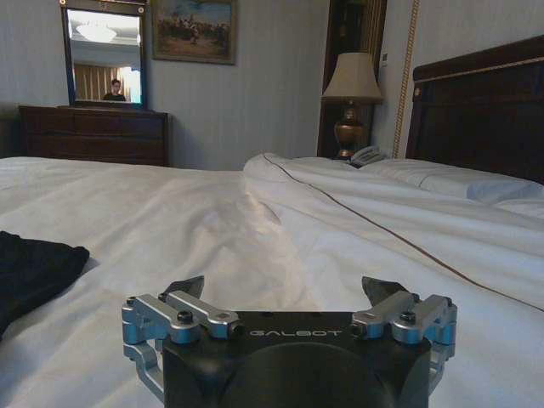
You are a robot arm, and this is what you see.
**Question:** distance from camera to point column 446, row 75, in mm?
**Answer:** 1627 millimeters.

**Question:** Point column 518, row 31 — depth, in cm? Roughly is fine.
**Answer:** 132 centimeters.

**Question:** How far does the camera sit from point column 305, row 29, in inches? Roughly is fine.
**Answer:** 131 inches.

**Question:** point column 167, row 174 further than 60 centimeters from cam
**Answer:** Yes.

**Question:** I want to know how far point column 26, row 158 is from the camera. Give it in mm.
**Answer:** 1420 millimeters.

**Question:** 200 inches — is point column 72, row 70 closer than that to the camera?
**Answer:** Yes.

